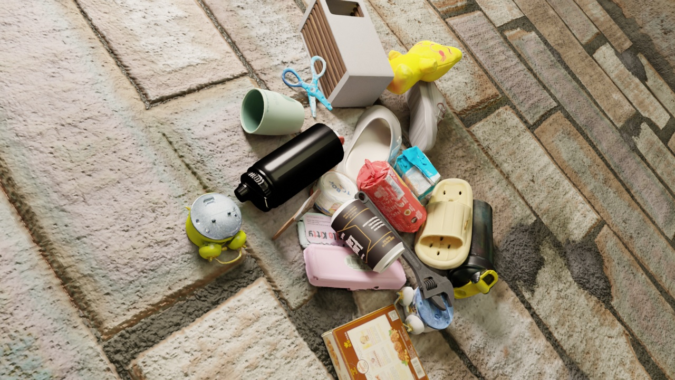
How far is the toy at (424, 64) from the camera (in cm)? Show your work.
Opposite edges: (393, 73), (461, 52)
Real size parallel to the image plane ~ 16.4 cm
Size in the image = sqrt((461 - 393)**2 + (73 - 52)**2) = 71 px
Focal length ~ 480 px
Depth = focal length * real size / size in the image = 480 * 16.4 / 71 = 110.9 cm
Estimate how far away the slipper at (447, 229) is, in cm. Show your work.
Opposite edges: (450, 178), (441, 269)
Real size parallel to the image plane ~ 19.0 cm
Size in the image = sqrt((450 - 441)**2 + (269 - 178)**2) = 91 px
Depth = focal length * real size / size in the image = 480 * 19.0 / 91 = 100.2 cm
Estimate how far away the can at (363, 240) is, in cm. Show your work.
Opposite edges: (338, 207), (393, 262)
Real size parallel to the image plane ~ 13.6 cm
Size in the image = sqrt((393 - 338)**2 + (262 - 207)**2) = 78 px
Depth = focal length * real size / size in the image = 480 * 13.6 / 78 = 83.7 cm
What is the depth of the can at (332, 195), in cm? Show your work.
Opposite edges: (316, 208), (348, 176)
Real size parallel to the image plane ~ 8.5 cm
Size in the image = sqrt((348 - 316)**2 + (208 - 176)**2) = 45 px
Depth = focal length * real size / size in the image = 480 * 8.5 / 45 = 90.7 cm
